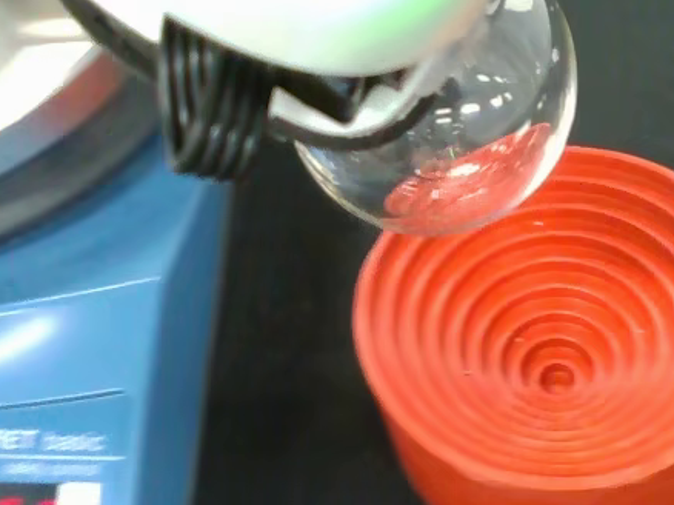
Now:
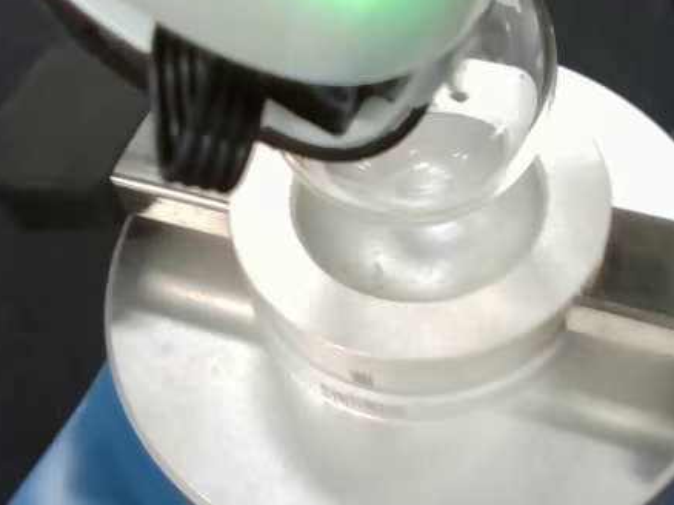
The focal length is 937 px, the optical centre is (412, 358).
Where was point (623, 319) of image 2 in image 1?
out of view
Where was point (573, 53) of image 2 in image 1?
out of view
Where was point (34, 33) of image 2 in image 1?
out of view
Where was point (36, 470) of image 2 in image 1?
out of view
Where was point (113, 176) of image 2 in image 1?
out of view
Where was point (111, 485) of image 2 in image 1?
out of view
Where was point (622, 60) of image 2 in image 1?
out of view
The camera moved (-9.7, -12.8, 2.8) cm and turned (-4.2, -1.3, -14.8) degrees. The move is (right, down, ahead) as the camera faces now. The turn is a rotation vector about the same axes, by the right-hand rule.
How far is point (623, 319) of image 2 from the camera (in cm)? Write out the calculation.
Same point in image 1: out of view, so can't triangulate
Depth by eye ≈ 18.5 cm
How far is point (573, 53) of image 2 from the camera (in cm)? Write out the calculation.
Same point in image 1: out of view, so can't triangulate
Depth by eye ≈ 36.5 cm
